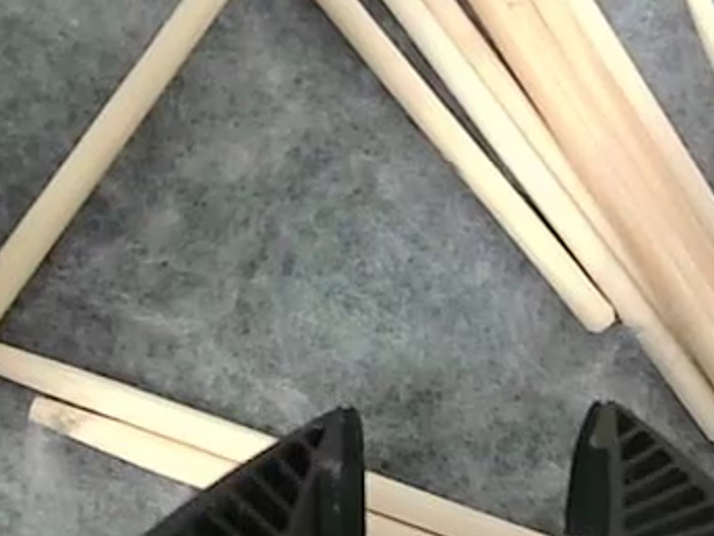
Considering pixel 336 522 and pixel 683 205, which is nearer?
pixel 336 522

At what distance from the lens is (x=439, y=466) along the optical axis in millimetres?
155

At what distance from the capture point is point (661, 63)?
6.98 inches

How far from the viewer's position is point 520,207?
162mm

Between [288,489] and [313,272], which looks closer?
[288,489]

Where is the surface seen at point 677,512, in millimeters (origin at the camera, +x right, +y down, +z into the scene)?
(35, 27, 101)

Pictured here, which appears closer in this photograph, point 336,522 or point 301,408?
point 336,522

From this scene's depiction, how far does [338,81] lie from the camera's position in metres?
0.17

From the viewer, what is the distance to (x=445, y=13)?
6.68 inches

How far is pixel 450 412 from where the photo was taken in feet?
0.52

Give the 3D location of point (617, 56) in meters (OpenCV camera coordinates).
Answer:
(0.049, -0.040, 0.171)

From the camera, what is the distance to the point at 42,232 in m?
0.15

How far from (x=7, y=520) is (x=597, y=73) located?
4.89 inches

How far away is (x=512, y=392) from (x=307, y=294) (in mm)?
39

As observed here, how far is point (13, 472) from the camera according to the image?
149mm

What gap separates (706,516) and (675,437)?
64mm

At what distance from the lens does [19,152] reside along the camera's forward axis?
6.36 inches

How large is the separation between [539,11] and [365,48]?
0.110ft

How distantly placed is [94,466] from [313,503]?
0.05 meters

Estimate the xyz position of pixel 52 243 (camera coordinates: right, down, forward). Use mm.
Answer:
(-49, -4, 156)

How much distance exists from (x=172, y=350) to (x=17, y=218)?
0.03 m
